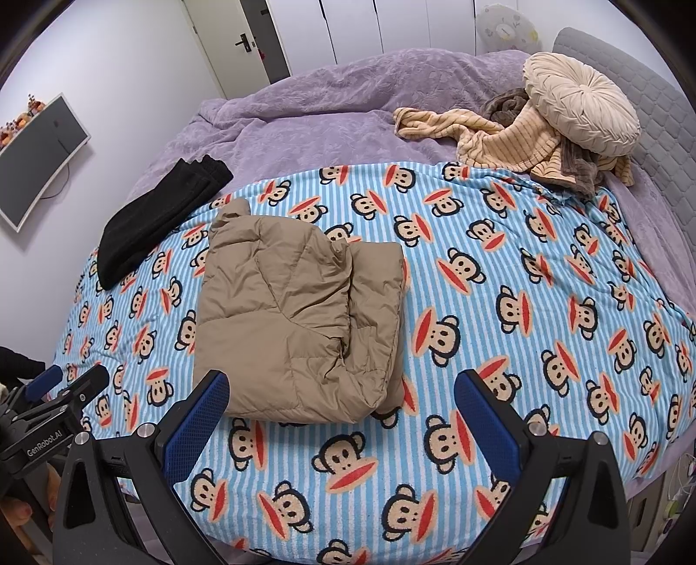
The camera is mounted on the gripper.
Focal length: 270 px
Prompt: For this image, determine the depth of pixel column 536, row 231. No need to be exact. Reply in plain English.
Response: I'd estimate 408mm.

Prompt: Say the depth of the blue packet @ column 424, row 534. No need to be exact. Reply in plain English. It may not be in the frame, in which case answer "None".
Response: None

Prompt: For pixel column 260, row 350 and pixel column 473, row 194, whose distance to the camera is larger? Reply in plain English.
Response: Pixel column 473, row 194 is more distant.

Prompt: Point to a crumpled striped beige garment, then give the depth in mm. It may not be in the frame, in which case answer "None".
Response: column 513, row 139, 468mm

